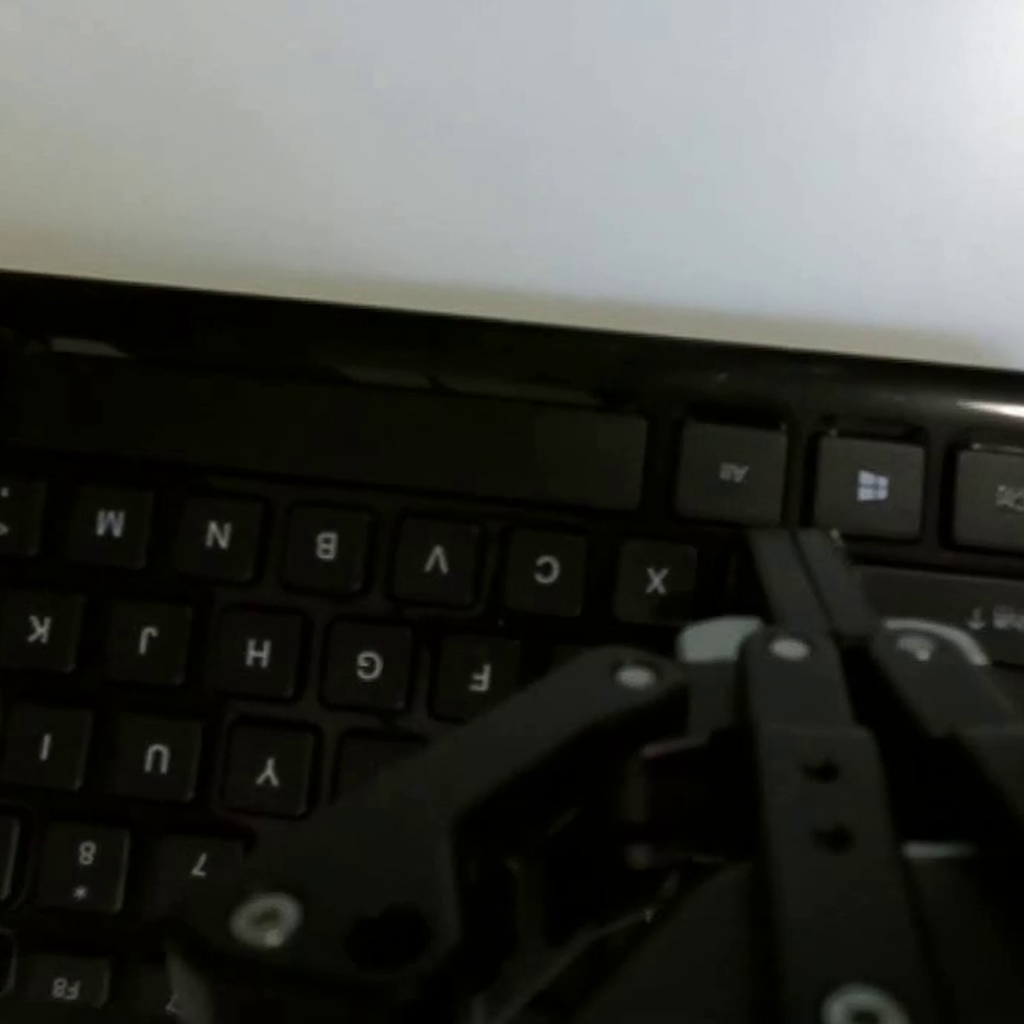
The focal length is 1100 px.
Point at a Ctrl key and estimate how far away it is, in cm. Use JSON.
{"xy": [1006, 498], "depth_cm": 18.7}
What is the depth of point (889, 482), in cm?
18.7
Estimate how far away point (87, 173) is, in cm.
21.2
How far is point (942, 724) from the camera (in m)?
0.11
